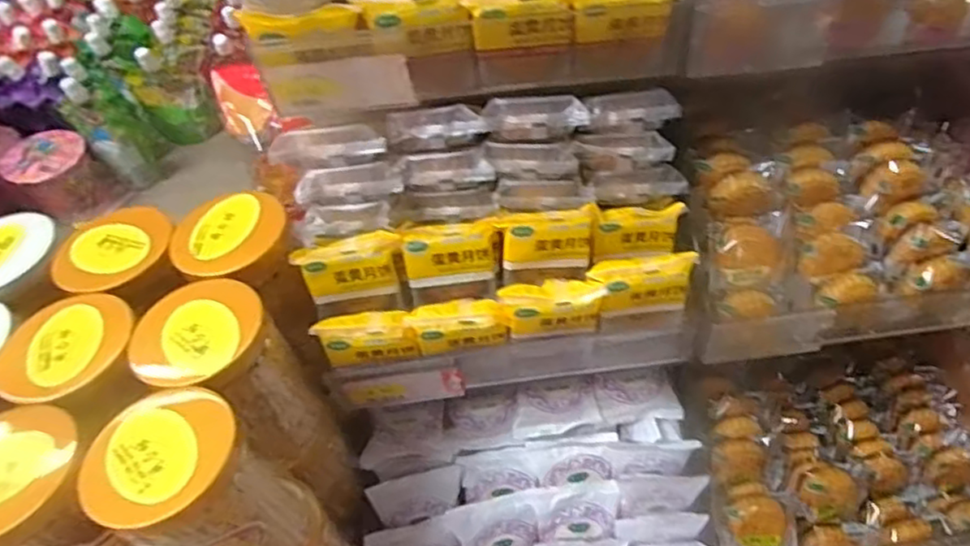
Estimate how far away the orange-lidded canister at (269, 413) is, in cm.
51.8
